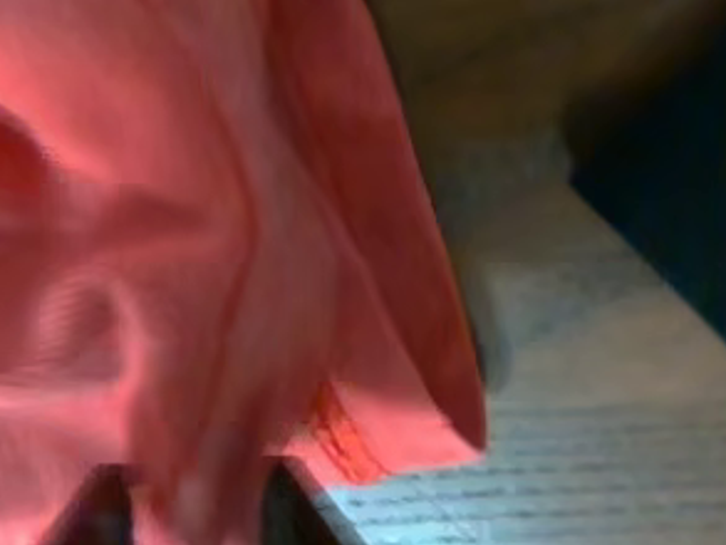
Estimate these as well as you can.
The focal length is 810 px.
**Question:** Checking: how far is the point at (538, 286) from my camera right now?
A) 1.3 centimeters
B) 12.6 centimeters
C) 2.8 centimeters
D) 5.9 centimeters
**Answer:** B)

**Question:** Please determine how far apart the point at (444, 486) and the point at (152, 125) are.
A) 4.6 centimeters
B) 7.6 centimeters
C) 12.5 centimeters
D) 2.8 centimeters
**Answer:** B)

**Question:** Tell me how far into the scene the point at (509, 137) sits, measured from the camera.
A) 25.6 centimeters
B) 11.9 centimeters
**Answer:** B)

**Question:** When you look at this picture and think about how far things are from the camera, which would you say is nearer, the point at (642, 164) or the point at (444, 486)?
A) the point at (642, 164)
B) the point at (444, 486)
**Answer:** A)

**Question:** Need depth of the point at (699, 518) from the camera.
A) 24.3 centimeters
B) 13.6 centimeters
C) 43.4 centimeters
D) 77.5 centimeters
**Answer:** B)

**Question:** Say the depth of the point at (581, 291).
A) 3.0 centimeters
B) 12.6 centimeters
C) 6.2 centimeters
D) 25.5 centimeters
**Answer:** B)

